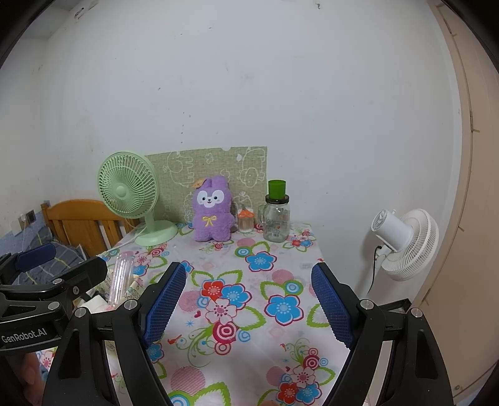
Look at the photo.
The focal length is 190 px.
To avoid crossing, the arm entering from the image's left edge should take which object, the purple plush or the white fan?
The purple plush
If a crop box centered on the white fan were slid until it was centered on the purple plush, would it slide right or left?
Left
